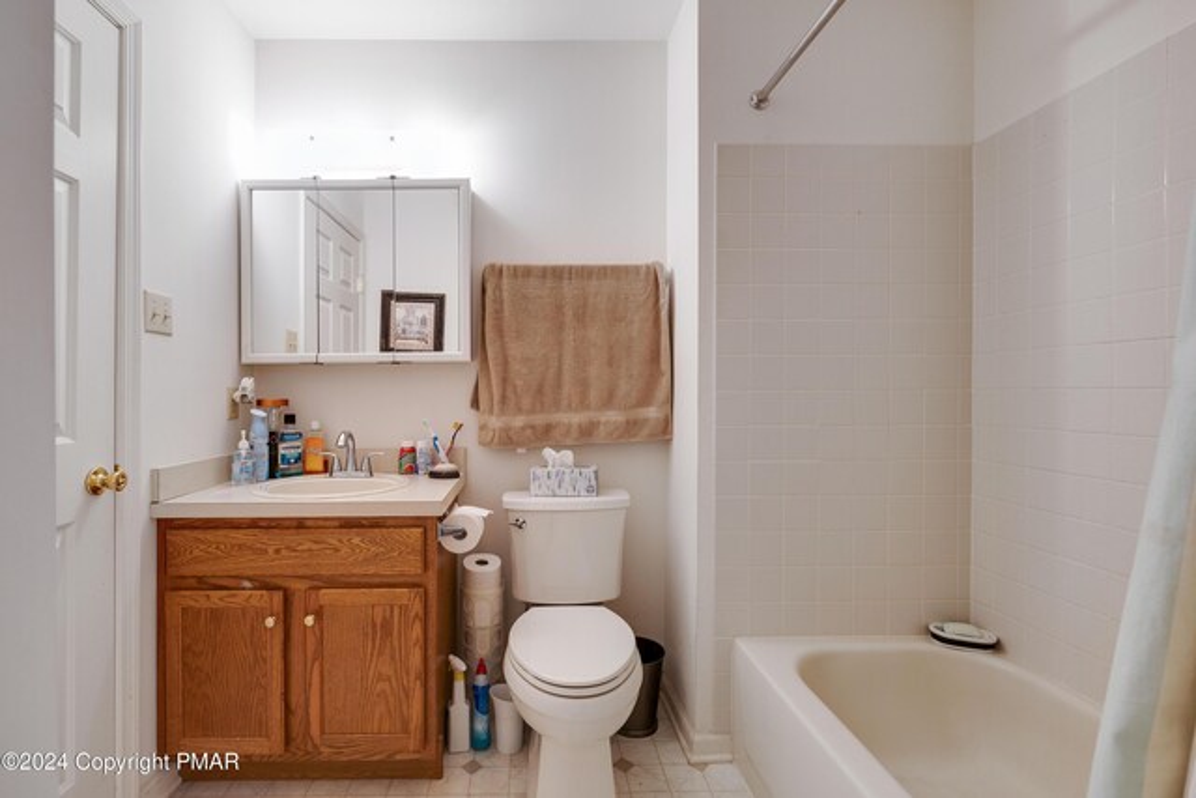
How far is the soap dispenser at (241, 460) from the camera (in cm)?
189.6
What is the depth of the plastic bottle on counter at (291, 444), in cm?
202.3
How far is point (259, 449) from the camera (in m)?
1.96
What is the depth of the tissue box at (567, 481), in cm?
195.2
